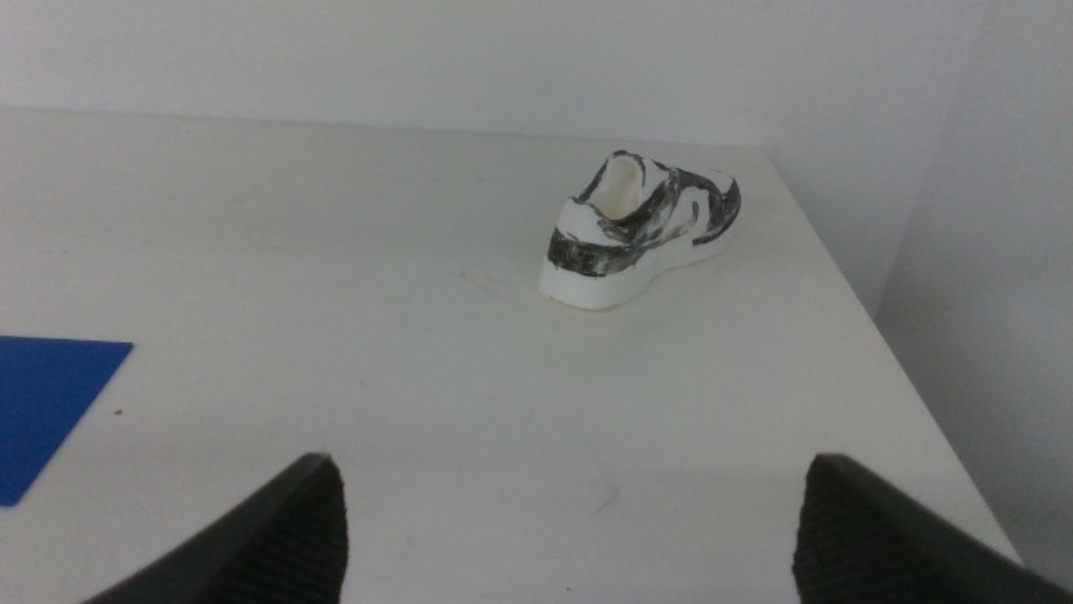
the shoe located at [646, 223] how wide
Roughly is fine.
about 3 inches
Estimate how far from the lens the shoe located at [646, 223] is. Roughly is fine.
about 17 inches
